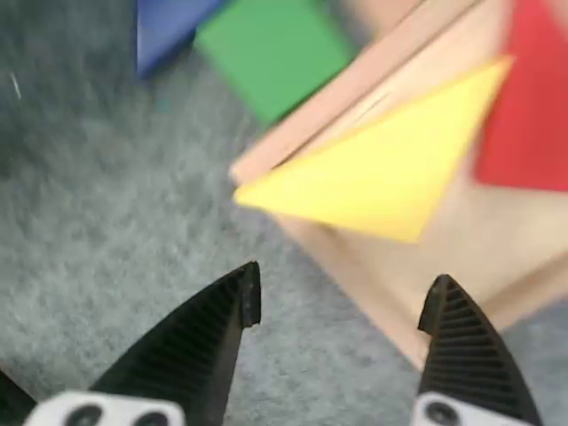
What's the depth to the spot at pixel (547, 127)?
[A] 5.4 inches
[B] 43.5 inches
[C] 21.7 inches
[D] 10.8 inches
[A] 5.4 inches
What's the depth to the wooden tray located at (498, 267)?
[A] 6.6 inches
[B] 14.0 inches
[A] 6.6 inches
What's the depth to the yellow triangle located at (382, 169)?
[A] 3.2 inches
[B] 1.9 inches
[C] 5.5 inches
[C] 5.5 inches
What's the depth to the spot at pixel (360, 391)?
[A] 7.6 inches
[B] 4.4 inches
[A] 7.6 inches
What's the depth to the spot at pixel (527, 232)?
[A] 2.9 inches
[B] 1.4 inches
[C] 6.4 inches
[C] 6.4 inches
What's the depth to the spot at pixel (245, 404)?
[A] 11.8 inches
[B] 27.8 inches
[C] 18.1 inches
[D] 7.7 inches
[D] 7.7 inches
